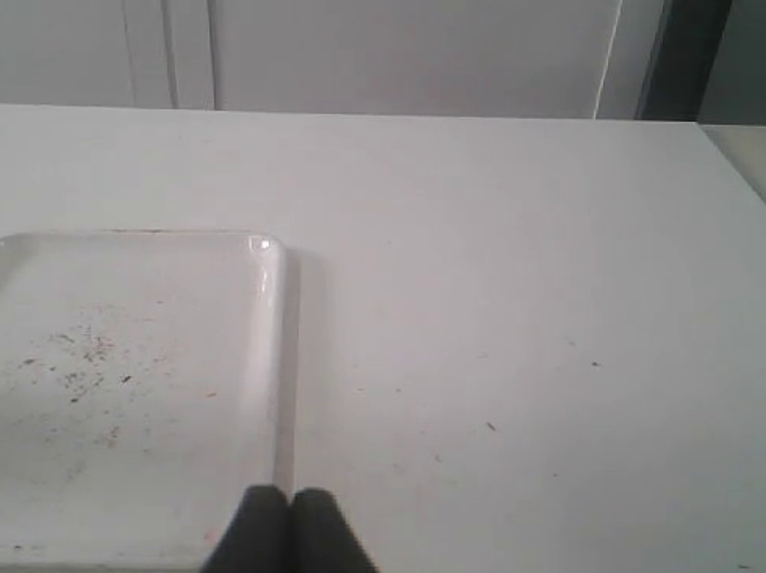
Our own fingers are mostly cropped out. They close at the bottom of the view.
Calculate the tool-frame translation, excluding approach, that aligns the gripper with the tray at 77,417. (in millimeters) 99 mm to the left and 93 mm down.
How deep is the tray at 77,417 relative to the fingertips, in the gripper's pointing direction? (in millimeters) 237 mm.
